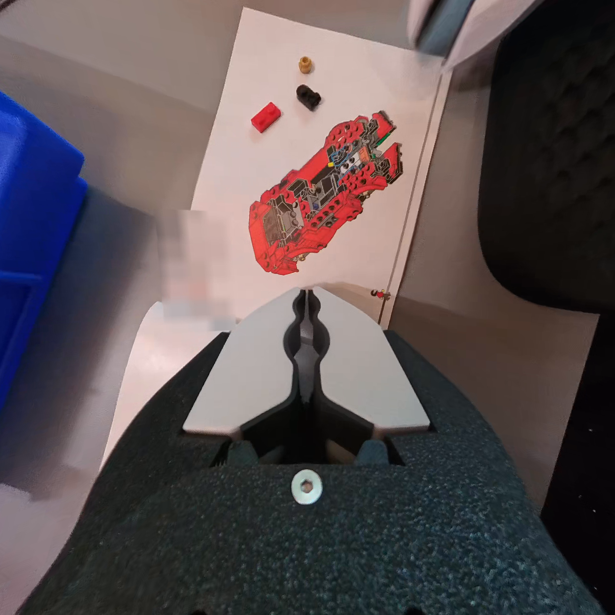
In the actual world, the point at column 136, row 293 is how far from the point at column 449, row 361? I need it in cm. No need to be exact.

The distance is about 18 cm.

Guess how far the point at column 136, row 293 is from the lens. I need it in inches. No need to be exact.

I'd say 6 in.

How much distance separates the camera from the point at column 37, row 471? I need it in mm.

About 148 mm.

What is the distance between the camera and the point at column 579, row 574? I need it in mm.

Depth: 134 mm.

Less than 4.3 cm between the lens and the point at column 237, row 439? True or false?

false

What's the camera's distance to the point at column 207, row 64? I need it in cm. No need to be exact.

Maybe 15 cm.

